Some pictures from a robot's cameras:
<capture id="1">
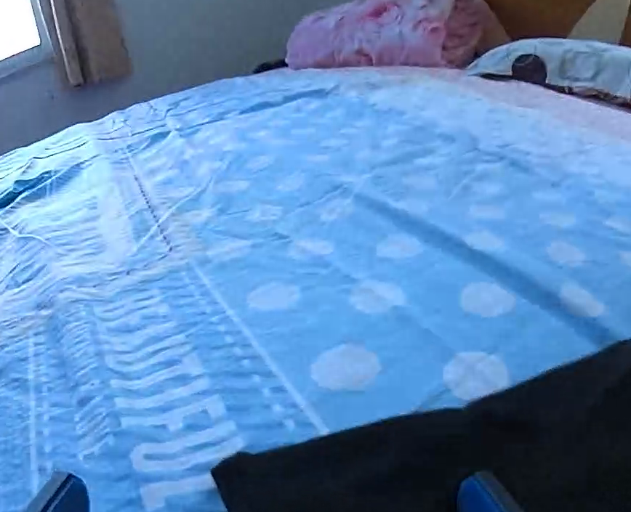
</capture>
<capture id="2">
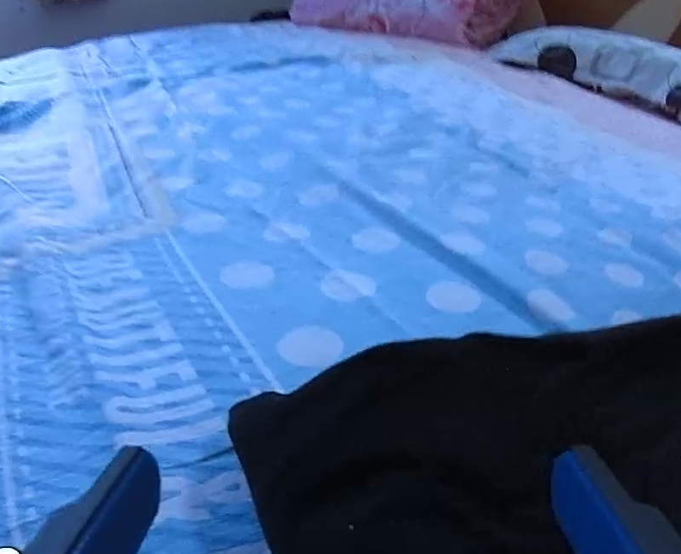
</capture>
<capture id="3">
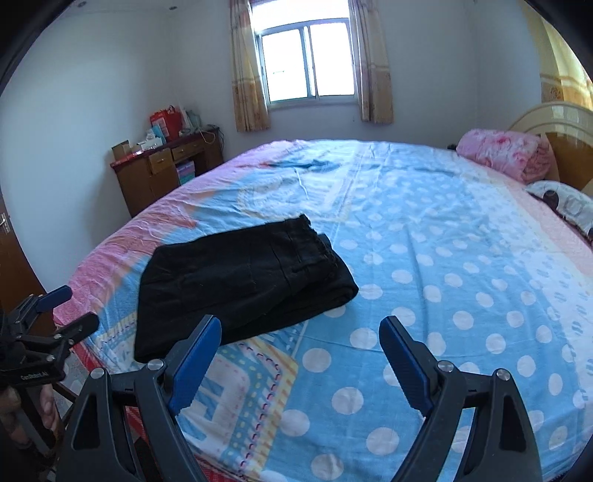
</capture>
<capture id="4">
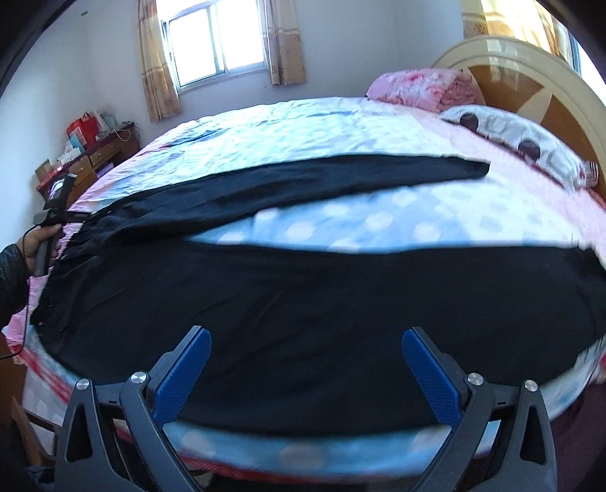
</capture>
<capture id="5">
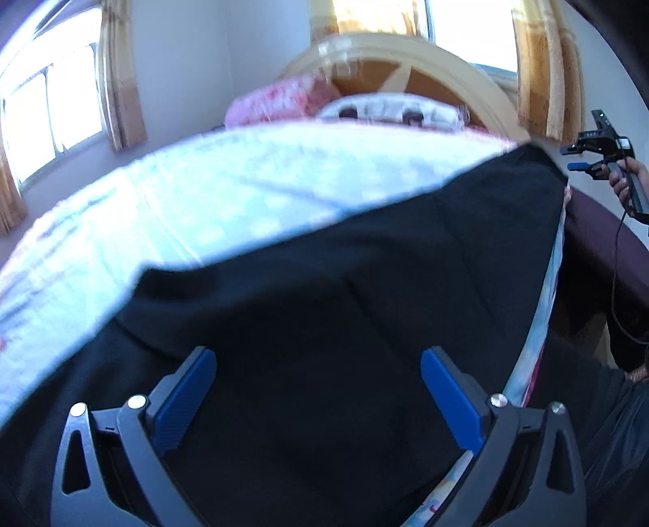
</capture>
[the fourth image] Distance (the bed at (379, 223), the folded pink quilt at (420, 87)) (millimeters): 1049
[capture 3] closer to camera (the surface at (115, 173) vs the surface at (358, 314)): surface at (358, 314)
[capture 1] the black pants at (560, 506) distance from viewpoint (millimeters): 96
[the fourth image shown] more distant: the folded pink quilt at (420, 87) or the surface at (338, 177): folded pink quilt at (420, 87)
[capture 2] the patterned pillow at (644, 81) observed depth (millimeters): 790
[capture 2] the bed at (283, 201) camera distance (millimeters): 381
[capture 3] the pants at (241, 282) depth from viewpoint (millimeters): 278
